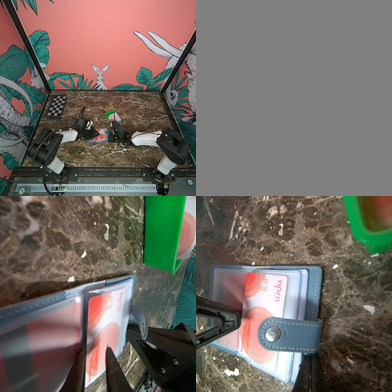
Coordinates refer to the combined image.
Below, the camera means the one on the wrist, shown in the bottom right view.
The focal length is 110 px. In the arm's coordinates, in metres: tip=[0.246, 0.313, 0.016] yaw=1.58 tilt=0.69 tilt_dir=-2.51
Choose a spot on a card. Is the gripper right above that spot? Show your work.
Card: at (264, 301)
Going straight down, the gripper lands at: (309, 359)
Error right in the image ≈ -0.046 m
Error up in the image ≈ 0.046 m
Image right, in the arm's axes = (cos(yaw), sin(yaw)) = (cos(1.58), sin(1.58)) = (-0.009, 1.000)
Image up, in the arm's axes = (-sin(yaw), cos(yaw)) = (-1.000, -0.009)
Move = error right * image right + error up * image up = -0.046 * (-0.009, 1.000) + 0.046 * (-1.000, -0.009) = (-0.046, -0.046) m
Goal = tip + move = (0.246, 0.313) + (-0.046, -0.046) = (0.200, 0.267) m
Length of the move = sqrt((-0.046)^2 + (-0.046)^2) = 0.065 m
Lined up (within 0.02 m)? 0.065 >= 0.02, so no
